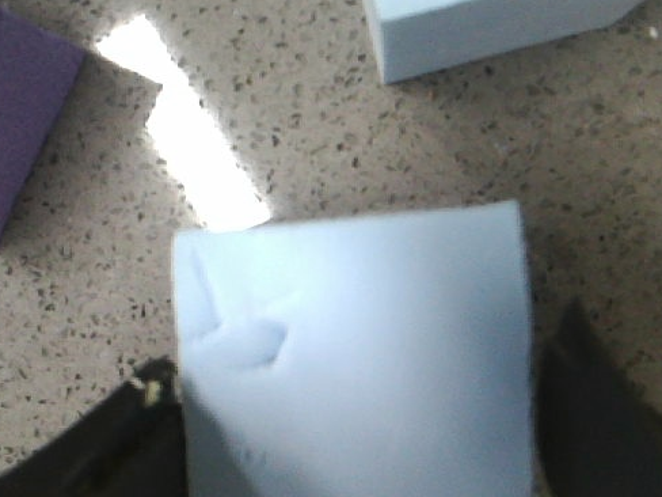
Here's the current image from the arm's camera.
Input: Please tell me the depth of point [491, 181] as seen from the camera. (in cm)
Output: 16.8 centimeters
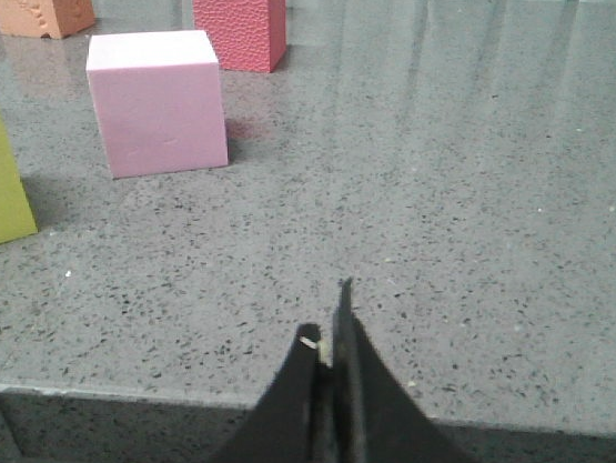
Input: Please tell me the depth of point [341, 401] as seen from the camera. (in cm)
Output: 9.1 centimeters
